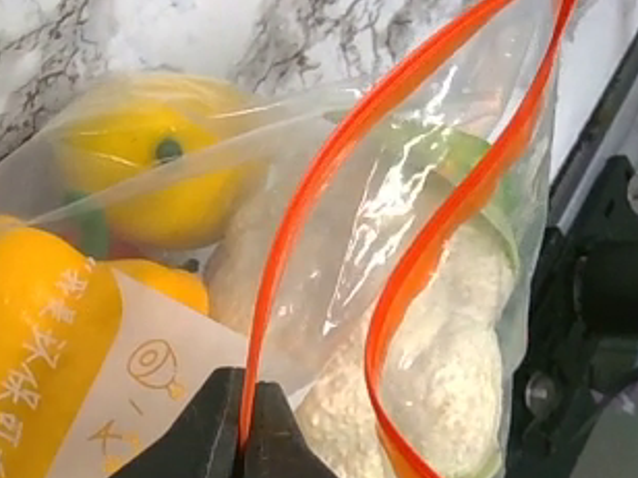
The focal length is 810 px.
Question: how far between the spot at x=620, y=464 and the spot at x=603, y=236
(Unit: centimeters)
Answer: Roughly 17.4 centimeters

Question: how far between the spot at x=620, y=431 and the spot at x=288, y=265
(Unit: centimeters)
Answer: Roughly 50.2 centimeters

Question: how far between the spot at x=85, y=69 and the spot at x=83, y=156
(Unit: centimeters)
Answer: Roughly 10.5 centimeters

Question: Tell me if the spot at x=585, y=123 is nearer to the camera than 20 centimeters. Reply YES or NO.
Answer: NO

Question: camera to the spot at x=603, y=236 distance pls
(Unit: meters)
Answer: Roughly 0.563 meters

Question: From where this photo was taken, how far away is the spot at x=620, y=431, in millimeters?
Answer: Roughly 597 millimeters

